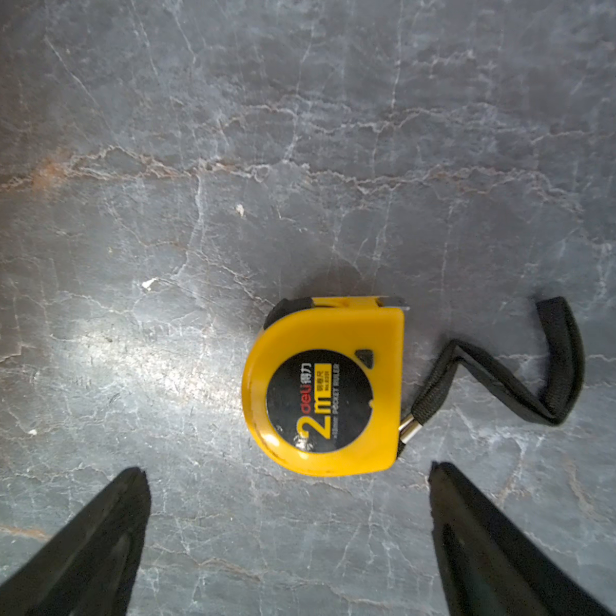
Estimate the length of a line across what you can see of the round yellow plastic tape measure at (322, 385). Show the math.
Actual size ≈ 5.2 cm
Edge pixels: (243, 382), (400, 388)
Size in pixels = √((400 − 243)² + (388 − 382)²) = 157 px
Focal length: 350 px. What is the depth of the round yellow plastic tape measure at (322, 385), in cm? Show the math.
Depth = focal length × actual size ÷ size in pixels = 350 × 5.2 ÷ 157 = 11.6 cm
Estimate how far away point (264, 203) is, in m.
0.130
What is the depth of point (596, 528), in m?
0.143
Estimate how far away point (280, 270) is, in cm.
13.5
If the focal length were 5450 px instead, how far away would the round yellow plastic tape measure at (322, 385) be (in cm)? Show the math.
Depth = focal length × actual size ÷ size in pixels = 5450 × 5.2 ÷ 157 = 180.5 cm
